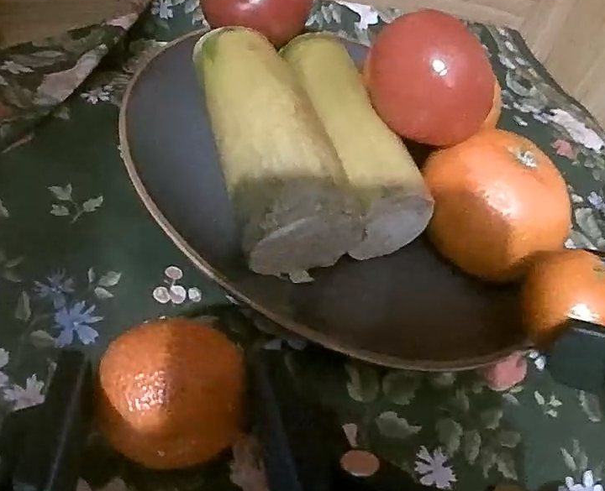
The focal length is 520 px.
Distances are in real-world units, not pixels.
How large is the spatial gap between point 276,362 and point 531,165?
0.126 metres

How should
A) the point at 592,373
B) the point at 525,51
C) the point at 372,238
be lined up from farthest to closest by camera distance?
the point at 525,51 → the point at 372,238 → the point at 592,373

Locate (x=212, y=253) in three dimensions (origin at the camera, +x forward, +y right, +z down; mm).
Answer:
(148, -26, 2)

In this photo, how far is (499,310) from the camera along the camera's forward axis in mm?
183

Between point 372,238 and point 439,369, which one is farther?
point 372,238

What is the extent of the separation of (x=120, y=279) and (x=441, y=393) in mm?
114

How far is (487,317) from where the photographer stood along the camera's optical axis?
17.9 cm

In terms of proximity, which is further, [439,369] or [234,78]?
[234,78]

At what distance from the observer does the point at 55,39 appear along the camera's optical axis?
228 millimetres

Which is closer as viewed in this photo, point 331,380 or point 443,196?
point 331,380

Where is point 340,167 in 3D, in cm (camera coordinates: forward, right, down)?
(15.9, 1.2, -2.4)

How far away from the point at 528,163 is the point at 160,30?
0.210 m

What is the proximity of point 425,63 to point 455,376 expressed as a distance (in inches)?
4.17

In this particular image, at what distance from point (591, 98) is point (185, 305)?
44.8cm

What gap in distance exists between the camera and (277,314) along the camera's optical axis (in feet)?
0.461

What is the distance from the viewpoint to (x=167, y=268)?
6.34 inches

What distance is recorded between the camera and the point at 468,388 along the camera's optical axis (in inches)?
6.79

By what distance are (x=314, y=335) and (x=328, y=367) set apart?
0.025m

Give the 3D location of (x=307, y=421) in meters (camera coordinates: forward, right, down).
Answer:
(0.093, 0.002, 0.033)

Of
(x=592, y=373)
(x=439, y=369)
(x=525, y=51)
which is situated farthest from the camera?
(x=525, y=51)

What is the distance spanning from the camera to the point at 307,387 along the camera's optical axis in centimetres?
15.3

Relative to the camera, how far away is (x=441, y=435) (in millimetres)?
156

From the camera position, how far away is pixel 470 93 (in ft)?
0.548
